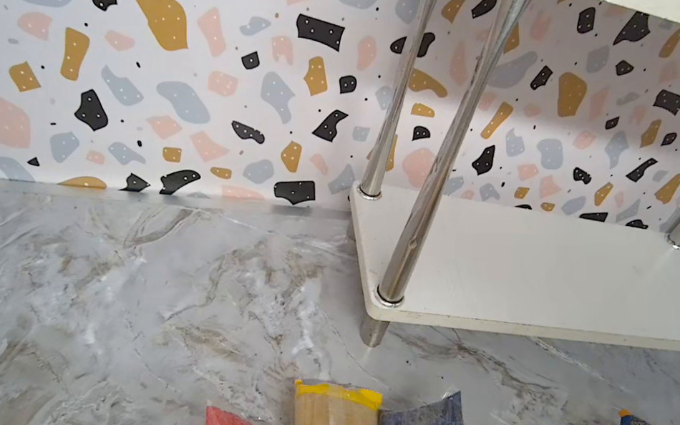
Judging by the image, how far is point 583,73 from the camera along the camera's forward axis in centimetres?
65.1

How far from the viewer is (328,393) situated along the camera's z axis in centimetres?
40.5

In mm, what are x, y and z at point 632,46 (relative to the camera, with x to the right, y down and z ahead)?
(366, -187, 642)

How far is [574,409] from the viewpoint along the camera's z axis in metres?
0.50

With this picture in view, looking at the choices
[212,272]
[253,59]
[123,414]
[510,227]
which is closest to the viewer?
[123,414]

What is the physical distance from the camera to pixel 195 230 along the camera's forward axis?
56.7 centimetres

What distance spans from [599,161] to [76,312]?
2.361ft

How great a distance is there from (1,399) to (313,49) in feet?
1.43

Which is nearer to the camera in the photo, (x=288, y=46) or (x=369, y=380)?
(x=369, y=380)

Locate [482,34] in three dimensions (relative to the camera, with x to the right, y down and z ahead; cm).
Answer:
(16.5, -18.5, 59.7)

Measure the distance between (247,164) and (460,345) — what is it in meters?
0.34

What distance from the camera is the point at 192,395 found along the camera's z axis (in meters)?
0.41

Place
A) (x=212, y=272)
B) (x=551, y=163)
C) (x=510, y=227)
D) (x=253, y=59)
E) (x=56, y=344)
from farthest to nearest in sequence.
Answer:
(x=551, y=163), (x=510, y=227), (x=253, y=59), (x=212, y=272), (x=56, y=344)

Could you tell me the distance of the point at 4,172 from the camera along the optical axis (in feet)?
1.88

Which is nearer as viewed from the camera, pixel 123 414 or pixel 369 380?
pixel 123 414

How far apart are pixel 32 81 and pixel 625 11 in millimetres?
665

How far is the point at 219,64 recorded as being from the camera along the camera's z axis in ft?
1.82

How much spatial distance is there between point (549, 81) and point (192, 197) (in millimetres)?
476

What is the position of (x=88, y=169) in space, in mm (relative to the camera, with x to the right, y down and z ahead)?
(-301, -42, 592)

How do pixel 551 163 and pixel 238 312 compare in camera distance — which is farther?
pixel 551 163

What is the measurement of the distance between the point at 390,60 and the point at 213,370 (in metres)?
0.38

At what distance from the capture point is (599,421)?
496mm

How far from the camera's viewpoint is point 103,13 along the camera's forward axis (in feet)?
1.66
